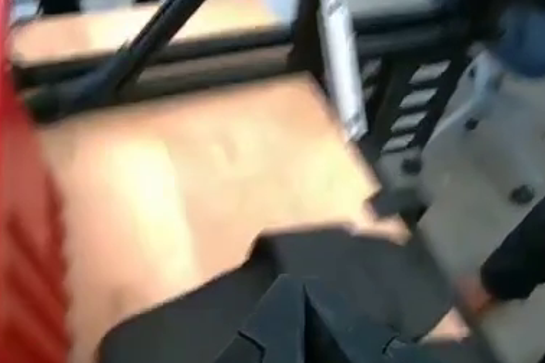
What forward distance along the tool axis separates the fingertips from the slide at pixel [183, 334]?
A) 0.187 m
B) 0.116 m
A) 0.187 m
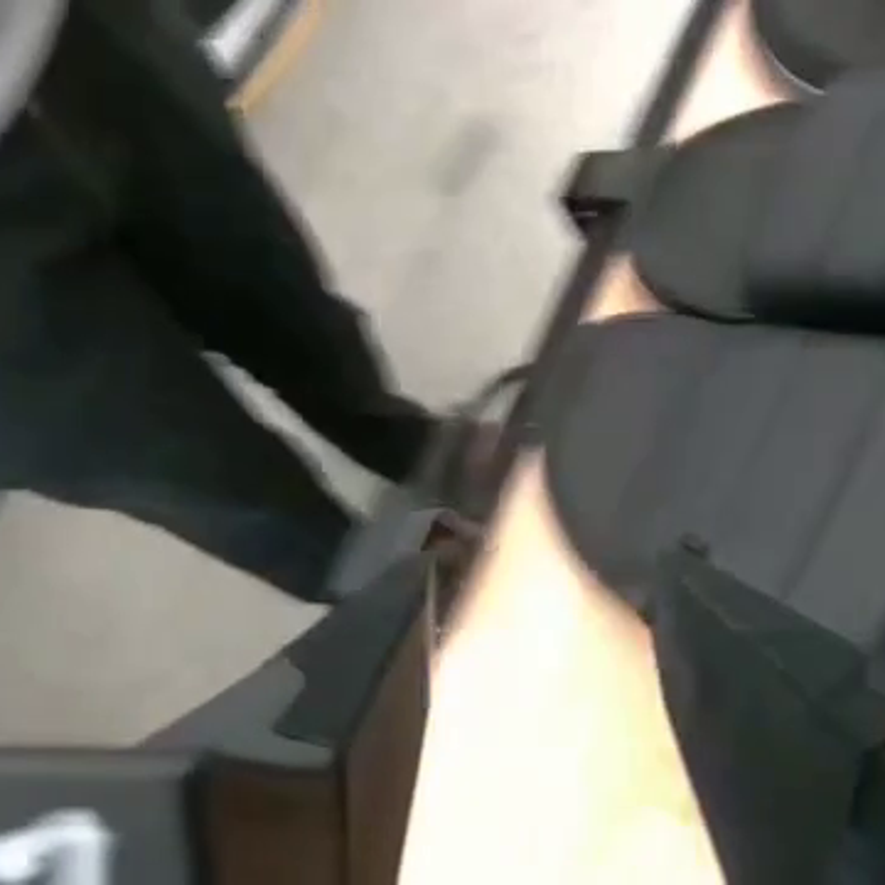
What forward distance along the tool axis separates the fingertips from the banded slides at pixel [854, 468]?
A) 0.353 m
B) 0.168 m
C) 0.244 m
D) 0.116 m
D) 0.116 m
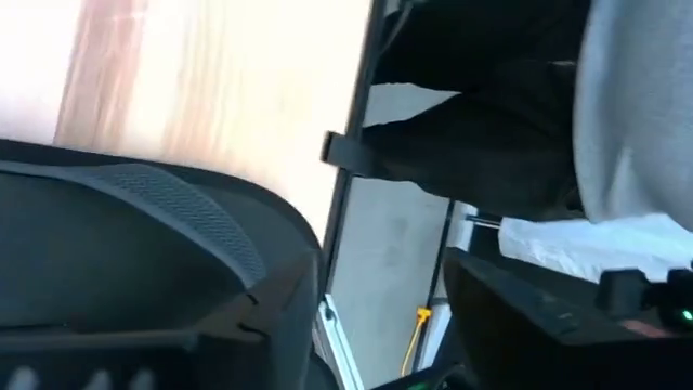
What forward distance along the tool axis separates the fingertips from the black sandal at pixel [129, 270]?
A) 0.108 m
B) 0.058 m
B) 0.058 m
